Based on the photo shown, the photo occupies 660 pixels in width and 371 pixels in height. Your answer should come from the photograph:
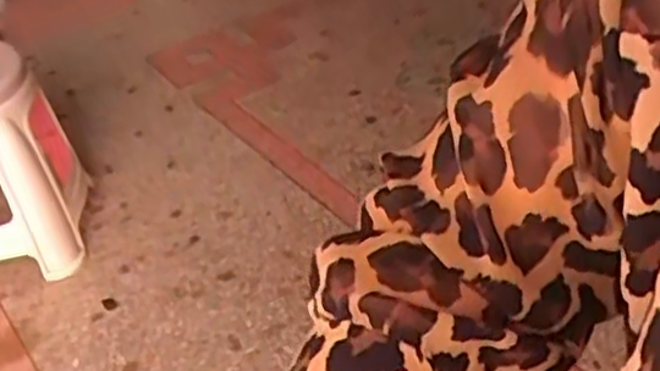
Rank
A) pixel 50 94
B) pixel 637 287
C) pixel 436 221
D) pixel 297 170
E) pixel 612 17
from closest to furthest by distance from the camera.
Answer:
pixel 612 17
pixel 637 287
pixel 436 221
pixel 297 170
pixel 50 94

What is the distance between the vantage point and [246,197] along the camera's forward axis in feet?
5.214

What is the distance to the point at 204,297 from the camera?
133.4 cm

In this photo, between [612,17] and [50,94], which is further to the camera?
[50,94]

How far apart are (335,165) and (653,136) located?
1.360 m

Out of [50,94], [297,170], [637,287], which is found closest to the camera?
[637,287]

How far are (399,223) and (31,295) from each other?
1186mm

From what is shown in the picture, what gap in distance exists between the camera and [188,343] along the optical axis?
49.44 inches

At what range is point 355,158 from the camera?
5.251 feet

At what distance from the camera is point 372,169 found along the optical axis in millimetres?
1554

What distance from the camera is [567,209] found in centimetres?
30.3

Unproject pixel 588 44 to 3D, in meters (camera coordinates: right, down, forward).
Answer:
(0.077, -0.042, 0.256)

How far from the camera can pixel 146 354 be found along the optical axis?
4.065ft

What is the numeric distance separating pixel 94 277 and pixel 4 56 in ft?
1.321

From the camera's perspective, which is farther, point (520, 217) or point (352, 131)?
point (352, 131)

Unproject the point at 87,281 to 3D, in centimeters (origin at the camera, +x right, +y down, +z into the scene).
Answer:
(-40.2, 15.9, 138.4)

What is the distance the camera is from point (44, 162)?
152.2 centimetres

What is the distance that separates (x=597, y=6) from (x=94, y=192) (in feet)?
4.969

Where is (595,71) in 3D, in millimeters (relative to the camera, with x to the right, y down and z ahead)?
(79, -34, 257)

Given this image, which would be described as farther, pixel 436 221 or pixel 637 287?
pixel 436 221

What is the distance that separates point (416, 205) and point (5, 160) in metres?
1.166

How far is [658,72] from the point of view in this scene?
0.781 feet
